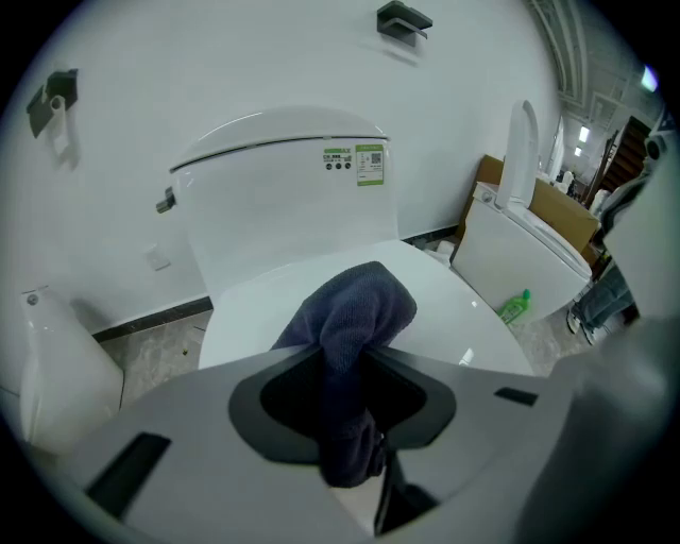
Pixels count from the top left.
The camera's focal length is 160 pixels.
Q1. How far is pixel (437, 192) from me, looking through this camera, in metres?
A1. Close to 0.756 metres.

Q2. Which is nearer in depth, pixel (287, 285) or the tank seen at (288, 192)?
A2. It looks like pixel (287, 285) is nearer.

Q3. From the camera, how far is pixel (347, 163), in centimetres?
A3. Depth: 23.8 centimetres.

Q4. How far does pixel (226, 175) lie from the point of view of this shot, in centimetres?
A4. 17.7 centimetres from the camera.

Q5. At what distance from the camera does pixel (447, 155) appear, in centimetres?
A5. It's about 61.6 centimetres away.

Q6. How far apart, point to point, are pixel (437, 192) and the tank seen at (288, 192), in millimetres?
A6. I'd say 871 millimetres.

